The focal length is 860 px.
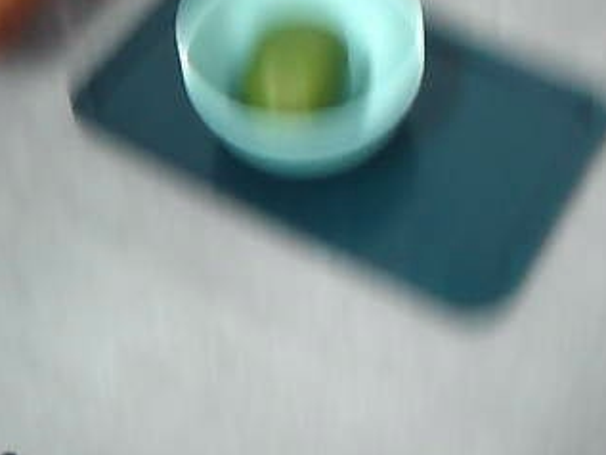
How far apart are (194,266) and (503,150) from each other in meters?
0.173

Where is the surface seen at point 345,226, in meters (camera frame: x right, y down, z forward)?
(0.021, 0.000, 0.439)

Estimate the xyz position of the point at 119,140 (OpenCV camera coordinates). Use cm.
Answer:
(-9.8, -4.6, 47.1)

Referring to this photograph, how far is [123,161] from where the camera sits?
1.534 ft

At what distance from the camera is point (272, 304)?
1.389 ft

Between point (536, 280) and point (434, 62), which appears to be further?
point (434, 62)

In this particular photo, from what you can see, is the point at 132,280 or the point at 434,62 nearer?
the point at 132,280

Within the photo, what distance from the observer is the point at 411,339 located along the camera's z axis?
0.411 metres

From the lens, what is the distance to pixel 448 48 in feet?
1.597

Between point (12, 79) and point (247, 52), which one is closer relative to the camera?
point (247, 52)

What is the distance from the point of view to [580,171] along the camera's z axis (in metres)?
0.443

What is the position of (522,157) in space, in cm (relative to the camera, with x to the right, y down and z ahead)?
(11.6, -3.7, 45.1)

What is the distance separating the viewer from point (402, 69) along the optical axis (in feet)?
1.409

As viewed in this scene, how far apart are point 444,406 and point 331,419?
0.173ft

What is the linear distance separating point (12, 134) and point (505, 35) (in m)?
0.279

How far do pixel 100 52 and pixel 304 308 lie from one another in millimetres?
199

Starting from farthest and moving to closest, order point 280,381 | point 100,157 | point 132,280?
1. point 100,157
2. point 132,280
3. point 280,381

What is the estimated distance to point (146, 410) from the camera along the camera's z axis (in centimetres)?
40.2

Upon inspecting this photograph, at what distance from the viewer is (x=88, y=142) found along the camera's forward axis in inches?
18.69

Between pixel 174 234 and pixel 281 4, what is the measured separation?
0.432 feet

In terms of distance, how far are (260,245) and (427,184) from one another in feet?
0.302

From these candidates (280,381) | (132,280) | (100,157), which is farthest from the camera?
(100,157)

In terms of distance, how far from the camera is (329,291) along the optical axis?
425 mm
